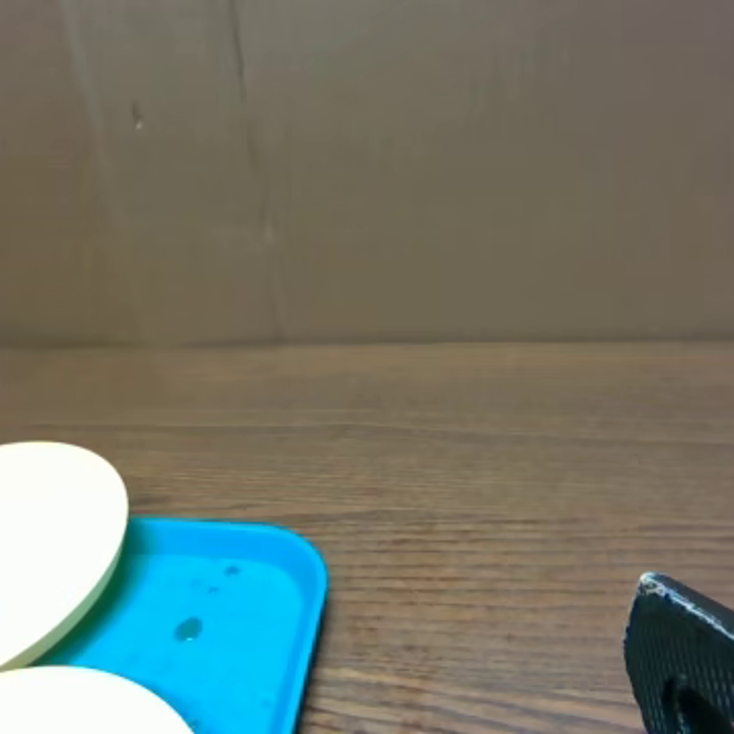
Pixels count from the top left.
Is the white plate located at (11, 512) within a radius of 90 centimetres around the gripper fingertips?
Yes
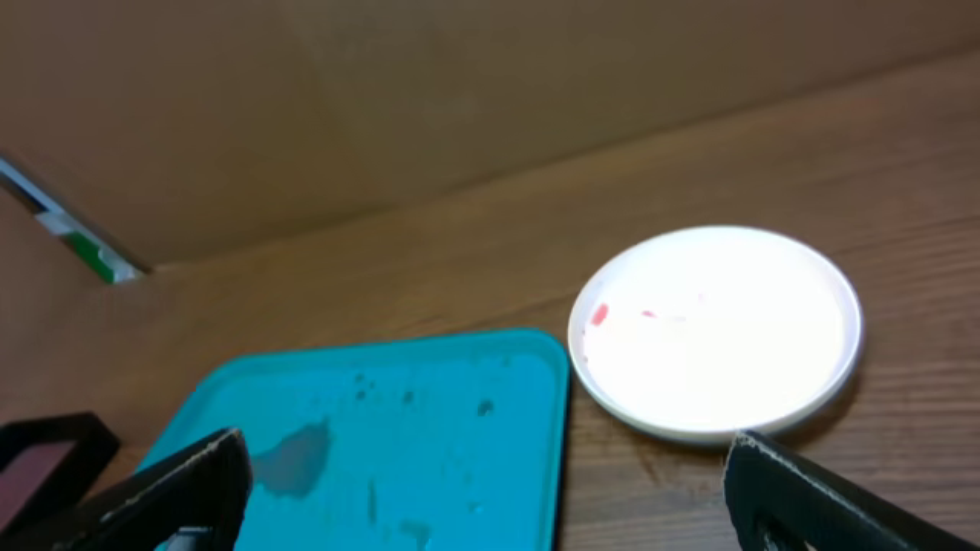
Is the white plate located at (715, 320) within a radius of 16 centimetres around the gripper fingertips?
No
